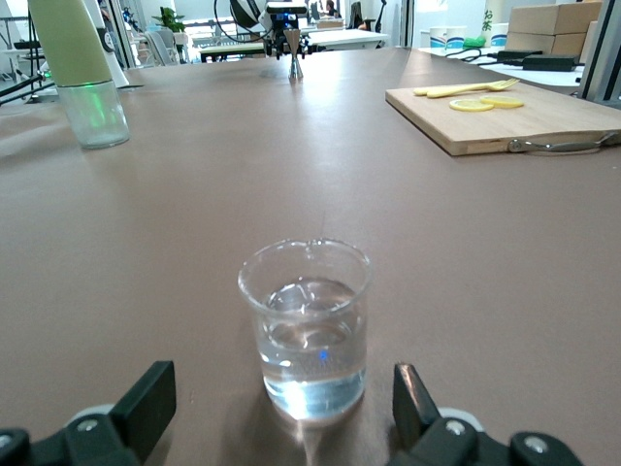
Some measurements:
[request] How far apart, point to point, are the green bottle at (78, 68) and the wooden cutting board at (505, 121)? Reply in plain English.
[reply] The green bottle at (78, 68) and the wooden cutting board at (505, 121) are 53.6 cm apart.
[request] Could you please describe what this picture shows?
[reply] A clear glass of liquid stands on a brown table between two black gripper fingers, with a cutting board holding yellow slices, a jigger and a green and clear container farther back.
[request] Give me the depth of the brown table at (485, 252). Reply in plain English.
[reply] The brown table at (485, 252) has a depth from the camera of 24.3 cm.
[request] Compute the depth of the point at (203, 312) in camera coordinates. Reply in plain English.
[reply] The point at (203, 312) lies at roughly 21.2 cm from the camera.
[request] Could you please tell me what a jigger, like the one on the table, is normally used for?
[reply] A jigger is normally used for measuring liquids when mixing drinks.
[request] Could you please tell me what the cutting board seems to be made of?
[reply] The cutting board seems to be made of wood, with a metal handle.
